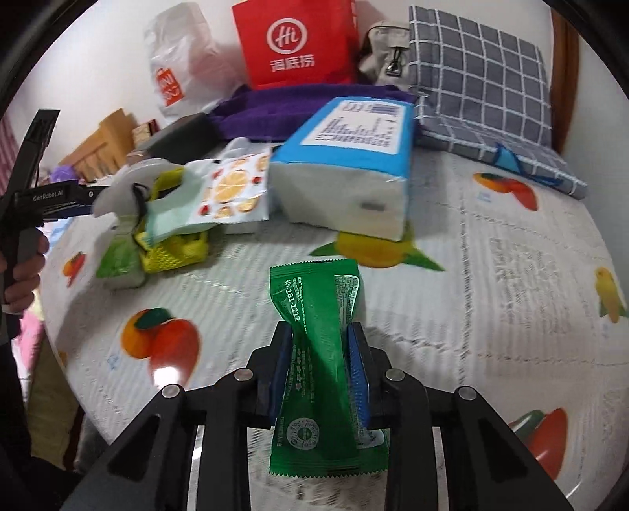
### Could you figure out which of point (315, 220) and the fruit-printed tablecloth at (491, 314) is farther away?
As for point (315, 220) and the fruit-printed tablecloth at (491, 314), the farther away is point (315, 220).

### Which one's nearer, point (142, 406) or point (269, 118)?
Of point (142, 406) and point (269, 118), nearest the camera position is point (142, 406).

### Range to point (361, 125)?
Point (361, 125) sits 0.160 metres from the camera.

### Point (270, 188) — depth?
Relative to the camera, point (270, 188) sits at a depth of 0.162 metres.

### Can you measure the fruit-printed tablecloth at (491, 314) to point (315, 220)?
From the fruit-printed tablecloth at (491, 314) to point (315, 220) it is 0.136 metres.

### how far away is point (504, 126) from the camera in this shot
Point (504, 126) sits 0.256 metres from the camera.

